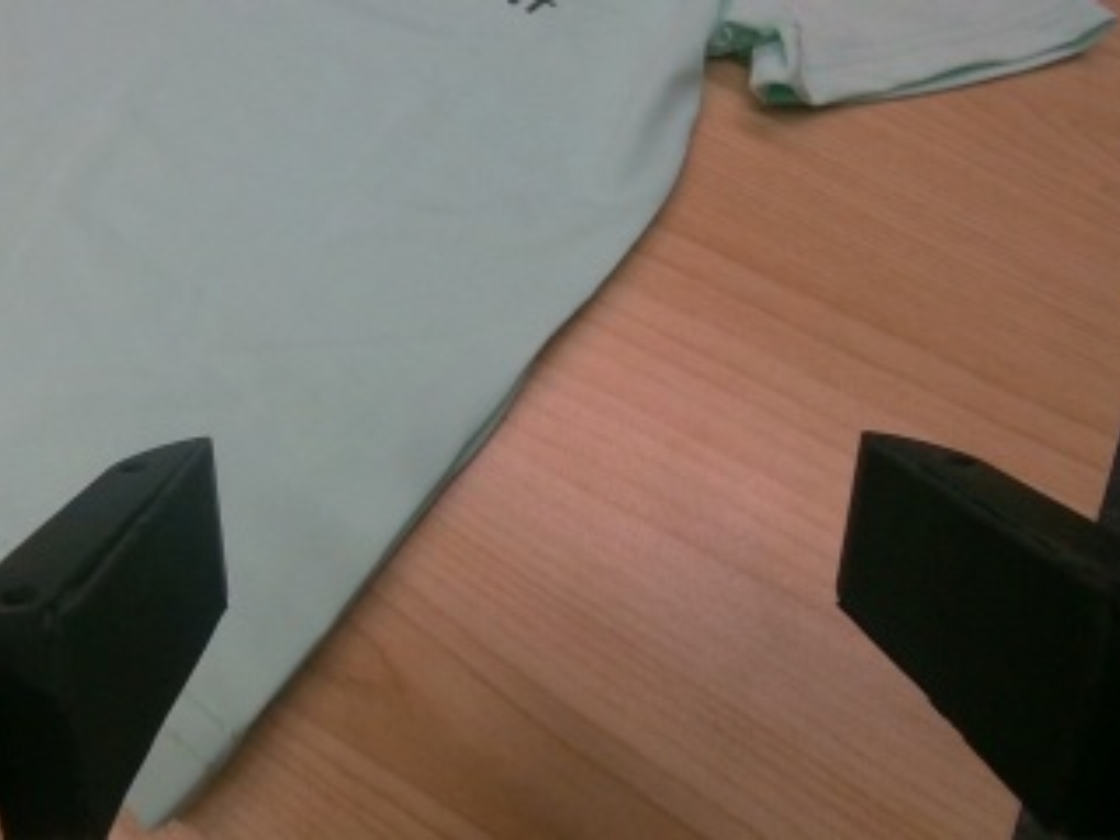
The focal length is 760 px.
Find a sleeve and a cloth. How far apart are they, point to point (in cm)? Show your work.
Sleeve: pixel (831, 50), depth ≈ 23.2 cm
Cloth: pixel (117, 229), depth ≈ 19.2 cm
Gap in the image plane ≈ 21.1 cm
Depth gap = 23.2 - 19.2 = 4.0 cm
Total distance = sqrt(gap in the image plane^2 + depth gap^2) = sqrt(21.1^2 + 4.0^2) = 21.5 cm
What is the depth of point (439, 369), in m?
0.17
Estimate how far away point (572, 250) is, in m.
0.19
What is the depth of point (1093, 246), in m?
0.20
